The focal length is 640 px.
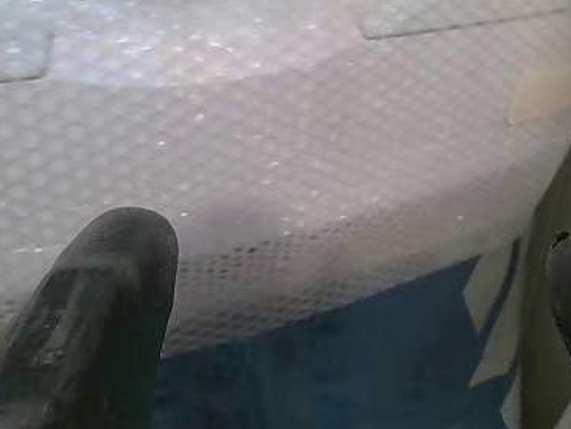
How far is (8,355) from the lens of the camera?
6.4cm

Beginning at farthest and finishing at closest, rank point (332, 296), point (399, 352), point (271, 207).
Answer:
1. point (399, 352)
2. point (332, 296)
3. point (271, 207)

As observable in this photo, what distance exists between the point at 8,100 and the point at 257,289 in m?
0.171

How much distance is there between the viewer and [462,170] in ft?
1.293

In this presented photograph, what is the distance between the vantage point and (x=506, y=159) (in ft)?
1.356

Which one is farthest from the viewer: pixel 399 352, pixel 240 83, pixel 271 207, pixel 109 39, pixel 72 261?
pixel 399 352

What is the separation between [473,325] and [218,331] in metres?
0.223

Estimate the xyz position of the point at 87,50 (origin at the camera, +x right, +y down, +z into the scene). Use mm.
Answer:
(-80, -66, 253)

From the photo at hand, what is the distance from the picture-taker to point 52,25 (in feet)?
0.800

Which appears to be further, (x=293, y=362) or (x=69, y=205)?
(x=293, y=362)

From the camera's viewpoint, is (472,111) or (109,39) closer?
(109,39)

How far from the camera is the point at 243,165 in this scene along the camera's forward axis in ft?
1.012

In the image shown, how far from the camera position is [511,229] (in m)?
0.472

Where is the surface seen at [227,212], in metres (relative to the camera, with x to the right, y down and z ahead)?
(-0.029, -0.001, 0.321)

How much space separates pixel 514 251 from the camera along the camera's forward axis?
0.493 metres

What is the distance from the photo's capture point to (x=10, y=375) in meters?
0.062

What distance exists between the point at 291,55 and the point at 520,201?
24.5cm

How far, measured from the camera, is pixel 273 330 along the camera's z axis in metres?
0.390

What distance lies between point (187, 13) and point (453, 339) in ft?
1.089

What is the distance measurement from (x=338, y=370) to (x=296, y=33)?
239 mm

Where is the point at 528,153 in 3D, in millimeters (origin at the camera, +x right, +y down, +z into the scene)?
(167, -42, 424)

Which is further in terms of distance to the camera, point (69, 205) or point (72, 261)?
point (69, 205)

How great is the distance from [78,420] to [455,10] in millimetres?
308
